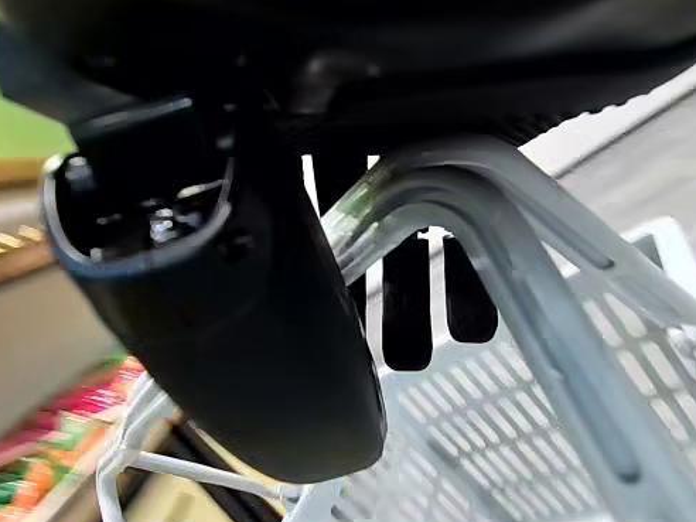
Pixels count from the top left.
1. distance camera point (521,444)
Answer in a sentence.
It's roughly 32.3 centimeters from the lens.
2. Depth estimate for point (444,480), please. Answer in a sentence.
That's 34.1 centimeters.
3. Along the viewing direction, how far away is point (576,408)? Answer in a sentence.
It's about 6.7 centimeters away.
4. What is the distance between the camera and point (642,457)? Answer in a sentence.
Point (642,457) sits about 6.4 centimeters away.
5. Point (487,245) — depth? Tell me briefly.
7.1 centimeters or so.
